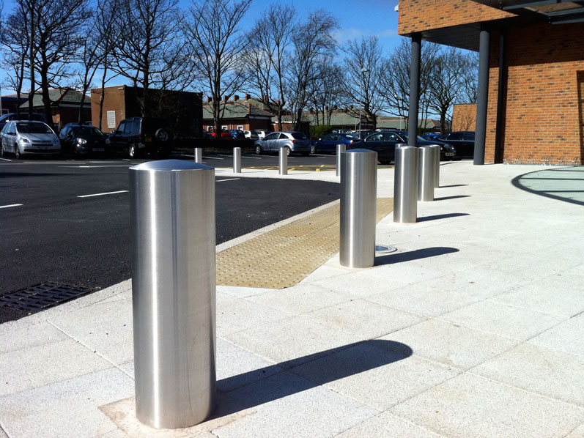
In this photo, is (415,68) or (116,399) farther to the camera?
(415,68)

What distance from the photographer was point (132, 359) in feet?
10.4

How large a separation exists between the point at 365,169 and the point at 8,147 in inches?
940

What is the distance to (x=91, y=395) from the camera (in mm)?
2751

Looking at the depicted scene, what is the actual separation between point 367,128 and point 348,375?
74.9 metres

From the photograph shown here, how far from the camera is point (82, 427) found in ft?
8.02

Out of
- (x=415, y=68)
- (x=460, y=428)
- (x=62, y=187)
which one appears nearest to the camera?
(x=460, y=428)

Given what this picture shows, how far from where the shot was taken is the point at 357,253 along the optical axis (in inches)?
215

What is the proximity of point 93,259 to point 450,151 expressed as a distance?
22.1m

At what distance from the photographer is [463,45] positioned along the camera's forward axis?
76.8 feet

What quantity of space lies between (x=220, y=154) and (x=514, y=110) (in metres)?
19.8

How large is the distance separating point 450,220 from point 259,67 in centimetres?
4598

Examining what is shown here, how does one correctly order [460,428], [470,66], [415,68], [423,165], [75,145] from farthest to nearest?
[470,66] → [75,145] → [415,68] → [423,165] → [460,428]

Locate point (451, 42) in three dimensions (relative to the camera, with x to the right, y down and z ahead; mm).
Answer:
(6734, -7460, 22855)

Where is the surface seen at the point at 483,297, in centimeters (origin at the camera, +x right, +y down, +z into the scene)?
(158, 64, 445)

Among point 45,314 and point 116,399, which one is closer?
point 116,399

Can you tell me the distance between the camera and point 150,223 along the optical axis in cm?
234

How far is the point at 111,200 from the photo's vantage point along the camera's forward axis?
10885 millimetres

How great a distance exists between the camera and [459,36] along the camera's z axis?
21261mm

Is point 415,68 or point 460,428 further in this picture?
point 415,68

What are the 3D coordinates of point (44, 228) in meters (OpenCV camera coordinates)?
(-3.53, 0.13, 7.72)

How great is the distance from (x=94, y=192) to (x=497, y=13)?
13.8m

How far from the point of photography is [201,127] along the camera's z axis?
180ft
